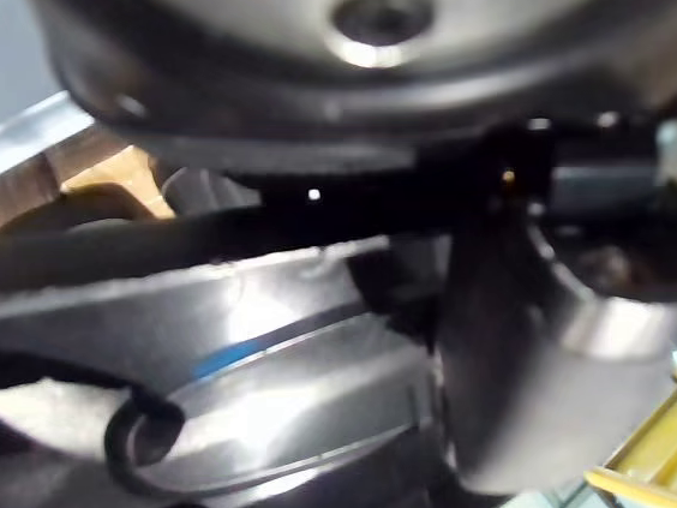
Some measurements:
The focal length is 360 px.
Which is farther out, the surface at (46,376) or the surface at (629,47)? the surface at (46,376)
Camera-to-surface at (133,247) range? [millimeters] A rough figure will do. 67 millimetres
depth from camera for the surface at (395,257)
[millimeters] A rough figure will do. 71 millimetres
